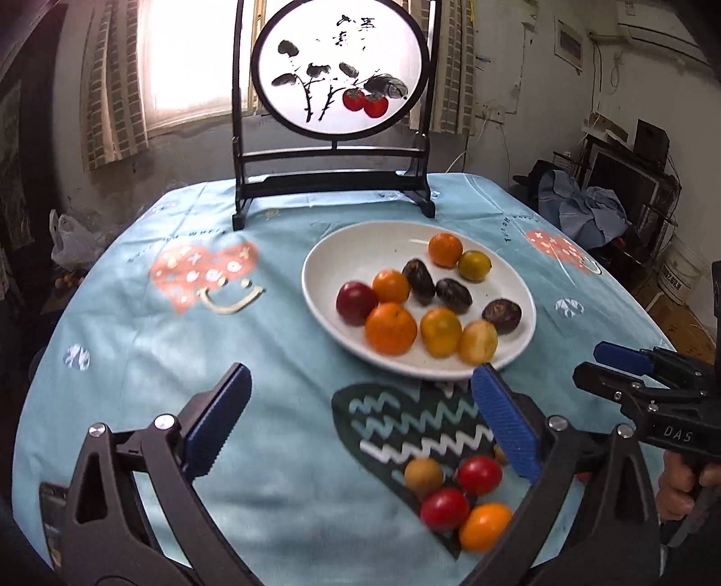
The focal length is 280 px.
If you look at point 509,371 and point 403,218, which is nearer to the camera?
point 509,371

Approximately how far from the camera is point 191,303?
0.27m

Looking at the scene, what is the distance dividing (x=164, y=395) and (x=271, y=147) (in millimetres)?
1007

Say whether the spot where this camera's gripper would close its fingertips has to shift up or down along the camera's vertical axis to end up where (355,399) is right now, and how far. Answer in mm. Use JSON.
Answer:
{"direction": "down", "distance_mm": 55}

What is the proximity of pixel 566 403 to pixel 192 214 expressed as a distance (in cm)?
63.6

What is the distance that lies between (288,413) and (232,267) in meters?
0.21

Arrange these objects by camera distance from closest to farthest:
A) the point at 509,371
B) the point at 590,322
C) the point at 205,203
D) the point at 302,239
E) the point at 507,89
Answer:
the point at 509,371 < the point at 590,322 < the point at 302,239 < the point at 205,203 < the point at 507,89

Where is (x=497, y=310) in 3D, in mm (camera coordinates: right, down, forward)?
(140, 25, 258)

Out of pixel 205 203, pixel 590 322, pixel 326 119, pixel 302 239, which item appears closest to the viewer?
pixel 590 322

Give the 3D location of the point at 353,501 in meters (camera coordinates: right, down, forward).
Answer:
(-0.005, 0.143, 0.144)

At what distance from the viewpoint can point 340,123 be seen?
42.1cm

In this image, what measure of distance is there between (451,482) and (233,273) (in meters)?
0.32

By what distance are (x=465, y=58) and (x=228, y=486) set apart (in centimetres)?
124.6

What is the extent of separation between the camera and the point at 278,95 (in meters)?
0.38

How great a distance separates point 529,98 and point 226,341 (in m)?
1.57

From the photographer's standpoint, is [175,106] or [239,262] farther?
[175,106]

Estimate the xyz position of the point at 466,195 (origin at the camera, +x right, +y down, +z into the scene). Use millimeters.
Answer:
(241, -206, 577)

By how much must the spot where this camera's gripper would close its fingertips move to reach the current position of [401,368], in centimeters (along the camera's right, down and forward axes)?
(3.0, 2.4, 6.0)

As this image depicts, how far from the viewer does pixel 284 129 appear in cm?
91.5

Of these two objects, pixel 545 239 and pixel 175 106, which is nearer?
pixel 545 239

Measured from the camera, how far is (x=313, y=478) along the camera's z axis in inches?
6.11

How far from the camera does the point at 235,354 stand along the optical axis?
229 mm

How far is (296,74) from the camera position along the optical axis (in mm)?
360

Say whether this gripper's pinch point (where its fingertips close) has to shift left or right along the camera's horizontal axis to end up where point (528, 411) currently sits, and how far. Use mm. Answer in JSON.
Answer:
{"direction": "right", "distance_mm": 55}

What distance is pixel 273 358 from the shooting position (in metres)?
0.23

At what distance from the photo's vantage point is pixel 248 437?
0.566ft

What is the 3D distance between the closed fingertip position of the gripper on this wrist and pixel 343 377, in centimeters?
10.2
